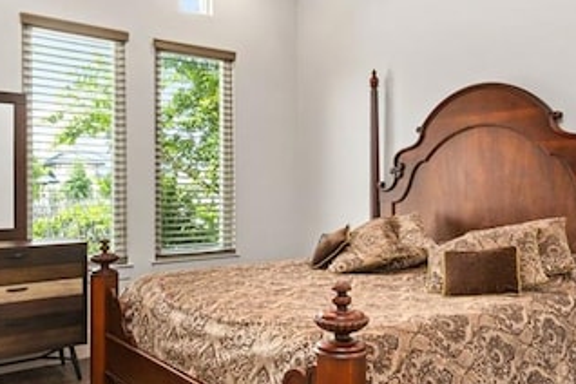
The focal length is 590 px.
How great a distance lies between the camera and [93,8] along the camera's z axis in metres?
4.48

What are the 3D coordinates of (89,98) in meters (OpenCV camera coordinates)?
(-1.48, -0.70, 4.50)

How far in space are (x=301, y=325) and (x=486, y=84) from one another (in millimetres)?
2398

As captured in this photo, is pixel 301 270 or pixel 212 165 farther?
pixel 212 165

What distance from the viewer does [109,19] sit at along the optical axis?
4.55m

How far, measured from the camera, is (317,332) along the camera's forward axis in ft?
6.68

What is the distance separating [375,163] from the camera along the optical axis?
15.2 ft

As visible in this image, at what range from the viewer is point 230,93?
17.1 ft

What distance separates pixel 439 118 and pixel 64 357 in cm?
317

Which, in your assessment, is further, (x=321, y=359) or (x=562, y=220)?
(x=562, y=220)

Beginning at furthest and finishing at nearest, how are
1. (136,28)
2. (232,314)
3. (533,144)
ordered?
1. (136,28)
2. (533,144)
3. (232,314)

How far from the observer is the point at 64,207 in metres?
4.38

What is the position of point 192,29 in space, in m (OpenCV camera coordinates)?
(-0.79, -1.36, 4.98)

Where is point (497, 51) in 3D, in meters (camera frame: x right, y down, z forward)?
(1.40, -0.94, 3.84)

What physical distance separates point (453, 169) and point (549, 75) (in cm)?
86

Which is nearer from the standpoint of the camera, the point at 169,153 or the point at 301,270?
the point at 301,270

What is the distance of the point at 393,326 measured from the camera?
203 cm

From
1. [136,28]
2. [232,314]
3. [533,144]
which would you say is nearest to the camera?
[232,314]

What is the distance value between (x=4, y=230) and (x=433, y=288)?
2.91m

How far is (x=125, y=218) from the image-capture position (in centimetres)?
460

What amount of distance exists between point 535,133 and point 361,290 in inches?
60.2

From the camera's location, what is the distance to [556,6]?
11.4ft

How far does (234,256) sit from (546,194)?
9.00 ft
